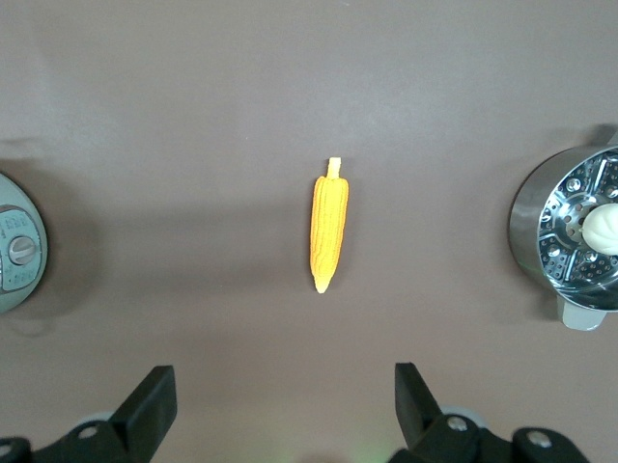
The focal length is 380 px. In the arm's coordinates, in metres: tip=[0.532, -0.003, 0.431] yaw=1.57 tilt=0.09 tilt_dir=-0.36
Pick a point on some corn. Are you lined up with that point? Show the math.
Corn: pixel (328, 225)
Going straight down, the gripper lands at: (309, 218)
Offset right in the image ≈ 0.028 m
Offset up in the image ≈ -0.007 m
Image right, in the arm's axes = (cos(yaw), sin(yaw)) = (cos(1.57), sin(1.57)) = (0.001, 1.000)
Image up, in the arm's axes = (-sin(yaw), cos(yaw)) = (-1.000, 0.001)
Move = offset right × image right + offset up × image up = 0.028 × (0.001, 1.000) + (-0.007) × (-1.000, 0.001) = (0.007, 0.028) m
New position = tip + move = (0.532, -0.003) + (0.007, 0.028) = (0.539, 0.025) m
Length of the move = √(0.007² + 0.028²) = 0.029 m
Lined up (within 0.02 m)? 0.029 ≥ 0.02, so no
